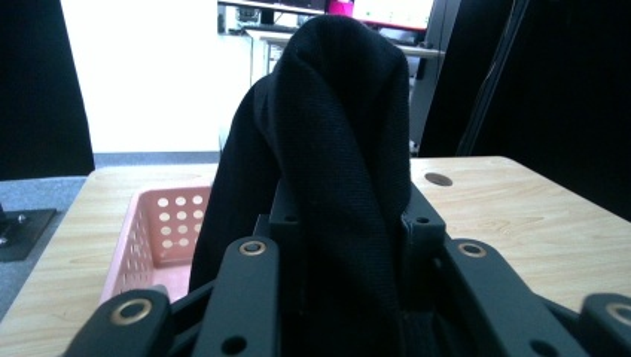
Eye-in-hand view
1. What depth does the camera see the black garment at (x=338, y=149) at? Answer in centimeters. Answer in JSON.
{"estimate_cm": 7.9}
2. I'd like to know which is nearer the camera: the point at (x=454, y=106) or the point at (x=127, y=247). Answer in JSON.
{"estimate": "point at (x=127, y=247)"}
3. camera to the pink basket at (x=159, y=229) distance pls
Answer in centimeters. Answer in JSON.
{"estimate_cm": 30.7}
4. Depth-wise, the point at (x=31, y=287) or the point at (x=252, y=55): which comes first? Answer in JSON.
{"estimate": "point at (x=31, y=287)"}
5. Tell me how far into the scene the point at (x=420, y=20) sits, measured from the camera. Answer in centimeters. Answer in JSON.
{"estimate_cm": 192.0}
